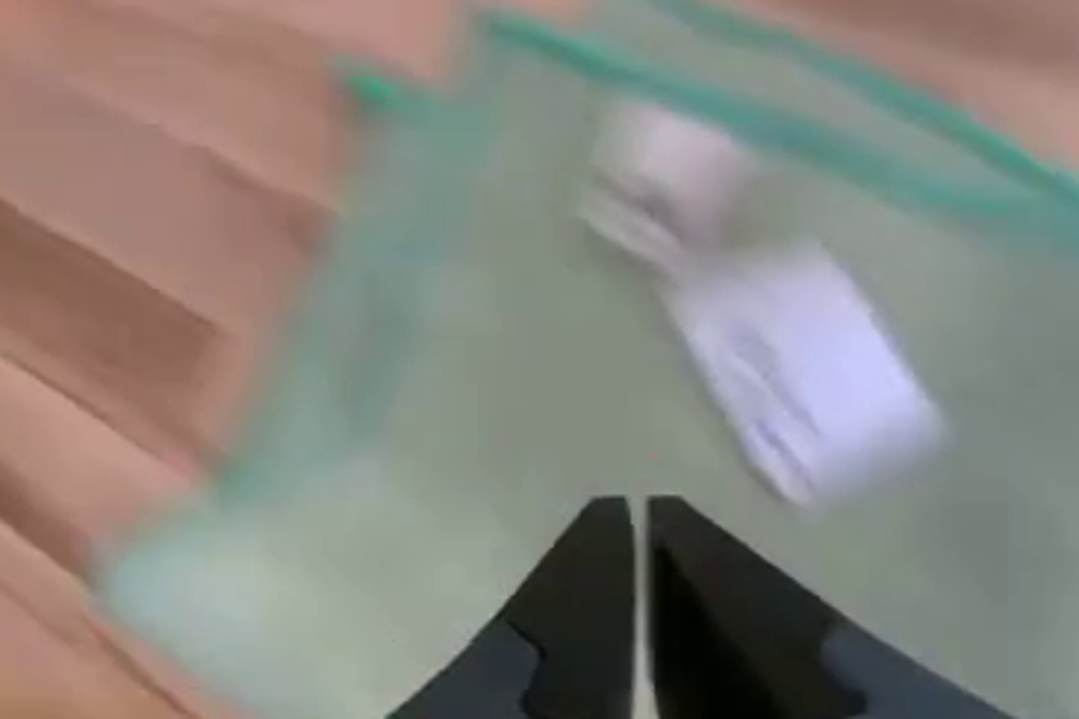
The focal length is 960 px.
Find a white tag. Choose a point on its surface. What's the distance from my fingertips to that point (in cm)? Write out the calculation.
Where the fingertips would meet: at (647, 536), depth ~ 10.9 cm
White tag: at (835, 416), depth ~ 21.3 cm
Ahead = object depth - fingertip depth = 21.3 - 10.9 = 10.4 cm
Right of the fingertips ~ 5.2 cm
Down from the fingertips ~ -0.9 cm
Distance = sqrt(ahead**2 + right**2 + down**2) = sqrt(10.4**2 + 5.2**2 + (-0.9)**2) = 11.7 cm
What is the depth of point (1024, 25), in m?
0.21
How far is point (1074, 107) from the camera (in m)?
0.20
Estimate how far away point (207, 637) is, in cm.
26.5
